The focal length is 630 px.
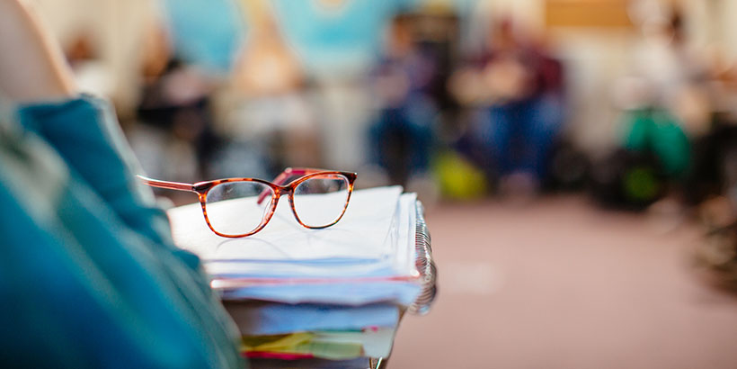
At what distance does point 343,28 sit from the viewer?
511 cm

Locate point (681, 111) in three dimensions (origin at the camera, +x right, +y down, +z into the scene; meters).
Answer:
(1.81, -0.42, 3.62)

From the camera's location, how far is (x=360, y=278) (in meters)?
0.48

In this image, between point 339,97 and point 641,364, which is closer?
point 641,364

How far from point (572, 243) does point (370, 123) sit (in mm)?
1856

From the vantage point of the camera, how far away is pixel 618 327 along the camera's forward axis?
75.6 inches

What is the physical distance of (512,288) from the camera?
91.5 inches

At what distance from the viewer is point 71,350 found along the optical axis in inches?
11.0

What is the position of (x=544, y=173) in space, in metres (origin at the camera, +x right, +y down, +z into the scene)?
(1.26, -0.08, 4.48)

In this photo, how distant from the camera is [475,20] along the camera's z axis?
16.6 feet

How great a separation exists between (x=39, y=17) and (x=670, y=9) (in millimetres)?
4251

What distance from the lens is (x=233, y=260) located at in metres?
0.52

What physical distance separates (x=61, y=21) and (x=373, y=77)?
2.53 meters

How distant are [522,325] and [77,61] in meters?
4.00

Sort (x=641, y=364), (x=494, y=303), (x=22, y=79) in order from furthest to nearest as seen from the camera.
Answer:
(x=494, y=303), (x=641, y=364), (x=22, y=79)

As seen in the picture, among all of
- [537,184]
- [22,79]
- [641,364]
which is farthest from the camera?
[537,184]

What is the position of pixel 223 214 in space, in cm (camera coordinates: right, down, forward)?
(-15, 3, 63)

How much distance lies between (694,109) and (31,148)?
12.7 ft

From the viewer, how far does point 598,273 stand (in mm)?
2500

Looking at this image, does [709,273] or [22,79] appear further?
[709,273]

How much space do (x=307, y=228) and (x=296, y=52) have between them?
15.5 ft

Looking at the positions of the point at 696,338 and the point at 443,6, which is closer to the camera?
the point at 696,338

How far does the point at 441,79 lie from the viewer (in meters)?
4.49
